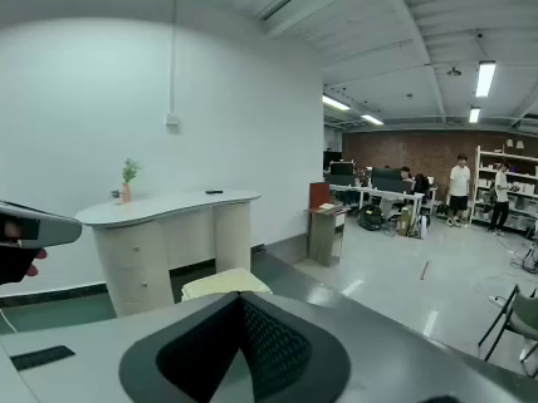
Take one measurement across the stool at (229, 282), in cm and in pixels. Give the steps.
Real size ≈ 37.3 cm
Opposite edges: (182, 287), (259, 280)
Size in the image = sqrt((259 - 182)^2 + (287 - 280)^2) = 77 px
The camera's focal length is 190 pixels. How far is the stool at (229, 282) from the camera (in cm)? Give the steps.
Distance from the camera = focal length * real size / size in the image = 190 * 37.3 / 77 = 92.0 cm
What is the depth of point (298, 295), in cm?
132.5
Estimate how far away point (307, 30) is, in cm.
172.9
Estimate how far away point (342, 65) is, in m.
2.343
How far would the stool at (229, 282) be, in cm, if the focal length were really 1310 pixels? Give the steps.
Distance from the camera = focal length * real size / size in the image = 1310 * 37.3 / 77 = 634.6 cm
